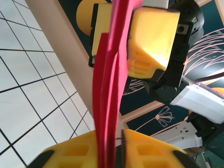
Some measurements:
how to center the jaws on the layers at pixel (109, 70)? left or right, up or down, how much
0.002 meters left / 0.052 meters up
